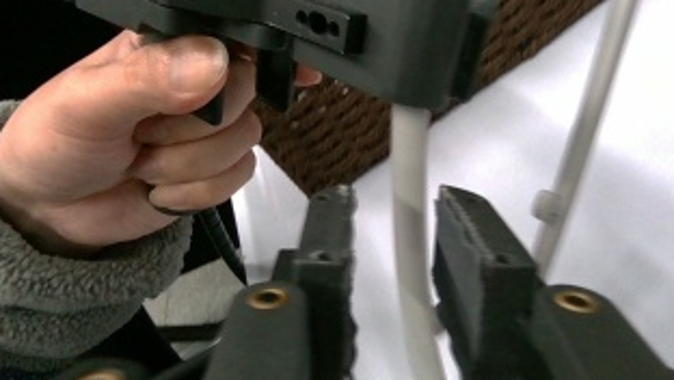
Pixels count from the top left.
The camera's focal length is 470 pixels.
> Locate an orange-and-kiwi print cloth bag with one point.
I can't see the orange-and-kiwi print cloth bag here.
